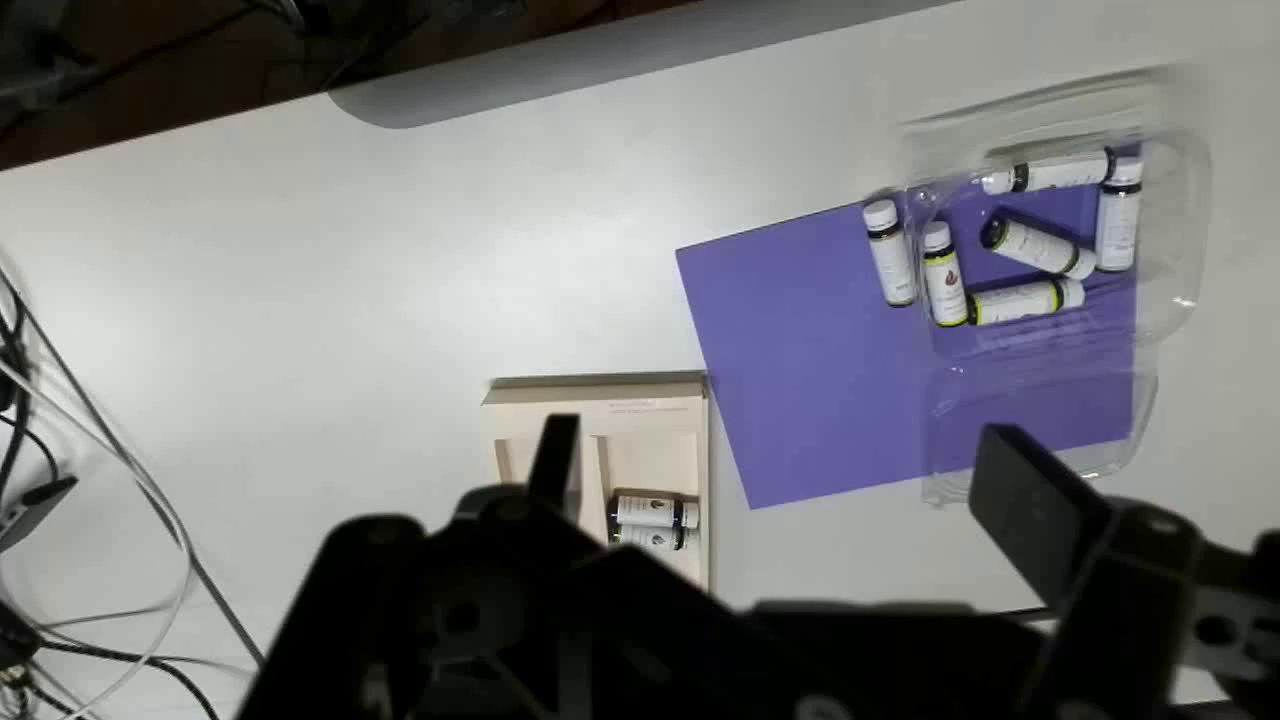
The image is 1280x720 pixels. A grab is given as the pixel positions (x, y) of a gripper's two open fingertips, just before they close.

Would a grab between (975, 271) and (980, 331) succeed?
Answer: Yes

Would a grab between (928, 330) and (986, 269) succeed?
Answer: Yes

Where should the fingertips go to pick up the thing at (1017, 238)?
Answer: [[993, 200], [996, 269]]

